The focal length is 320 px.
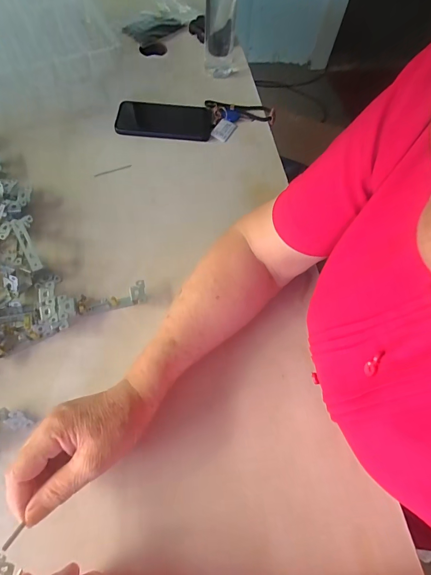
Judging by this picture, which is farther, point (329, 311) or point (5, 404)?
point (5, 404)

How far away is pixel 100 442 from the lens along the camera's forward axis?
28.3 centimetres

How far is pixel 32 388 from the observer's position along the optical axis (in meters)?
0.373

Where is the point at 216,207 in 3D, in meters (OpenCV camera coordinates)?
(0.001, -0.144, 0.572)

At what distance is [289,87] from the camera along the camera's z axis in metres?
2.025

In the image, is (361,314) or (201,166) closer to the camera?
(361,314)

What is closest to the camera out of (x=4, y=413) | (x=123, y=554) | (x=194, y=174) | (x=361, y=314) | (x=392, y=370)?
(x=392, y=370)

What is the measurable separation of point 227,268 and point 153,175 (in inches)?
10.99

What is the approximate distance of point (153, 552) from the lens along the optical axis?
0.309m

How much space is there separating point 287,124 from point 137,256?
4.107 feet

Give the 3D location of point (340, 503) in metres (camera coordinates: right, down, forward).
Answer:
(0.131, 0.226, 0.335)

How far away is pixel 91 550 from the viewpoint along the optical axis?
302 millimetres

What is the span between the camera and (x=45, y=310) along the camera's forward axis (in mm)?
391

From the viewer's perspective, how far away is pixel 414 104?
0.210 meters

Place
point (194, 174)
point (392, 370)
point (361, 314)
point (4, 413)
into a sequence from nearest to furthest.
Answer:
point (392, 370), point (361, 314), point (4, 413), point (194, 174)

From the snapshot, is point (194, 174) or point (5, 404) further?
point (194, 174)

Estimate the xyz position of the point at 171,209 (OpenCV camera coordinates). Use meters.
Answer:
(-0.077, -0.137, 0.566)

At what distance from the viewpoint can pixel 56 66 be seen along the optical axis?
1.678 feet

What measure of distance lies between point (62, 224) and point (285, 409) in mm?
401

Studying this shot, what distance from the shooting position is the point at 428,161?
21.9 centimetres

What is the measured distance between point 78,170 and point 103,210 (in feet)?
0.261

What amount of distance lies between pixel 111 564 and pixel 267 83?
2.295 m

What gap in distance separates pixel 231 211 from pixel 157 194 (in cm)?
13.5
